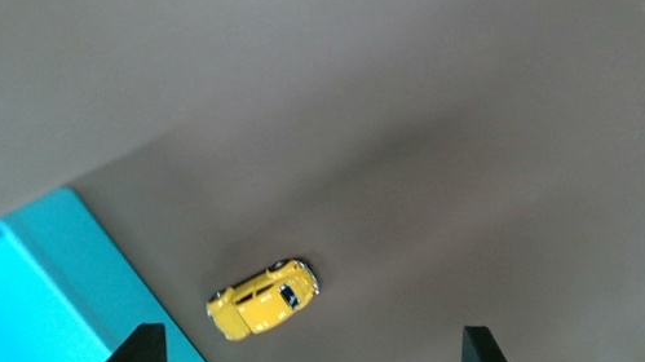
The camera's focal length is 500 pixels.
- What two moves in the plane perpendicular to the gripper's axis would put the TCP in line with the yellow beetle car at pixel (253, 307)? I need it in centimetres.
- You'd move 7.7 cm left and 11.4 cm down.
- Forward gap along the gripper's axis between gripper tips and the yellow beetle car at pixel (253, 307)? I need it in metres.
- 0.290 m from the fingertips.
